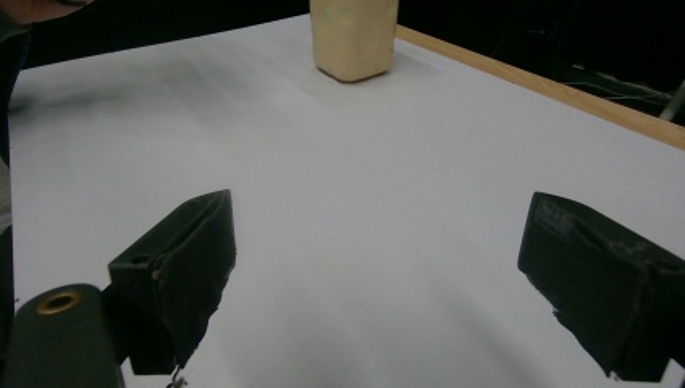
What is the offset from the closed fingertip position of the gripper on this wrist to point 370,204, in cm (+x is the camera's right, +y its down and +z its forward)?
(1.3, 0.2, 15.7)

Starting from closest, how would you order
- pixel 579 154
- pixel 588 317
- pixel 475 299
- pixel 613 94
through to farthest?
pixel 588 317 < pixel 475 299 < pixel 579 154 < pixel 613 94

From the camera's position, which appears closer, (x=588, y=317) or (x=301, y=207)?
(x=588, y=317)

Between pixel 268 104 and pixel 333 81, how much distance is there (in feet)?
0.299

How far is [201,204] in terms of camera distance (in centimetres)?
8.4

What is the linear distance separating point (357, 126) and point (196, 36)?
0.438 metres

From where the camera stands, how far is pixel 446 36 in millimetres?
1543

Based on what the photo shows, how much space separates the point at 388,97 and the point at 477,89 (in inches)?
4.26

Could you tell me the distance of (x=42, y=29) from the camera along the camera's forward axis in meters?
0.508

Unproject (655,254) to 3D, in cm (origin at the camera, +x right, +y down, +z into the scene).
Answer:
(5.7, 1.1, 6.3)

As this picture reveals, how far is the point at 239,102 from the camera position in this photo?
39.3 centimetres

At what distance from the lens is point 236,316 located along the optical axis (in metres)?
0.202

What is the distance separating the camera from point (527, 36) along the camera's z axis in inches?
57.95

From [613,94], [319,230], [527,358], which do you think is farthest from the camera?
[613,94]

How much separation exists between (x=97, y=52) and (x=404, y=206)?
1.875ft

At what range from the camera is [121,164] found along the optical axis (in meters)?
0.311

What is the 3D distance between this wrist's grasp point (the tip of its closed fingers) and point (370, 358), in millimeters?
106

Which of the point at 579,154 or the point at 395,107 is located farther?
the point at 395,107

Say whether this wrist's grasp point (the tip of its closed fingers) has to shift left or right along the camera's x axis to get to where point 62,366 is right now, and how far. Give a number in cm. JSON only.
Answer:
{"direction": "left", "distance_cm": 4.7}

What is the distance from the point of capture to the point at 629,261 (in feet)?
0.207

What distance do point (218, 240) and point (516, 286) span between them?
0.193 metres

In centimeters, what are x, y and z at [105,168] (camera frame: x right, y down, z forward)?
(-20.7, -2.2, 30.6)

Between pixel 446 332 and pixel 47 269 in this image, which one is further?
pixel 47 269

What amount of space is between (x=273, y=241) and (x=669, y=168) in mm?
336

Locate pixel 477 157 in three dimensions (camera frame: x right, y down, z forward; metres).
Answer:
(0.121, -0.032, 0.312)

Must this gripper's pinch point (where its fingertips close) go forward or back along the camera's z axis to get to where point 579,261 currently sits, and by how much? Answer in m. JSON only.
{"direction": "back", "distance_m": 0.038}

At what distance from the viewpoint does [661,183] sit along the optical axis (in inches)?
11.18
